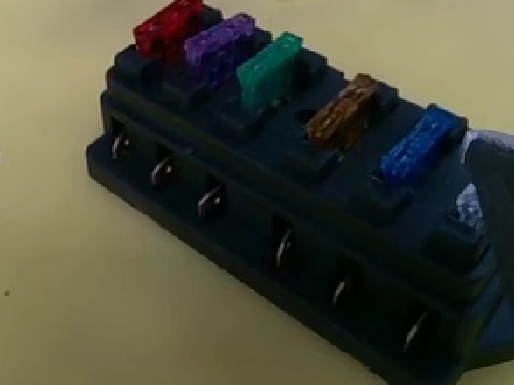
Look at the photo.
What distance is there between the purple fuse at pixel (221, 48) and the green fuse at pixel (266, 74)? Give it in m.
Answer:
about 0.014 m
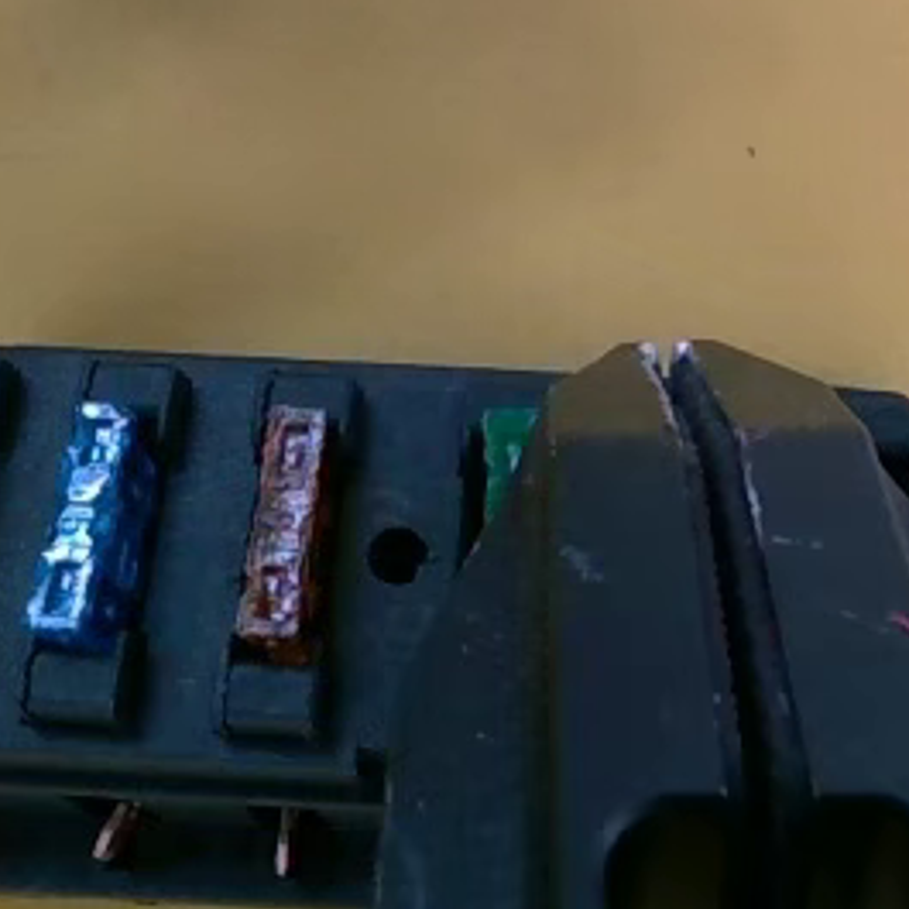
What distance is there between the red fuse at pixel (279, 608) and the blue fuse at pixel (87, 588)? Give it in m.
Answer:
about 0.015 m
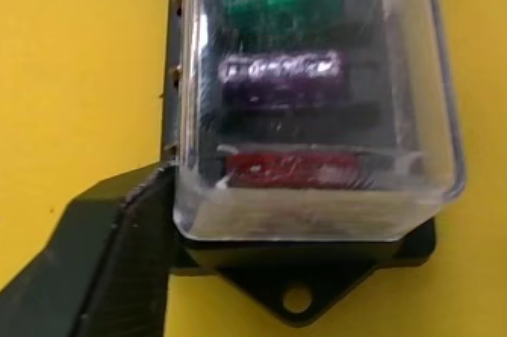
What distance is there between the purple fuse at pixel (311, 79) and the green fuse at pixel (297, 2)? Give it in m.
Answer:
about 0.016 m
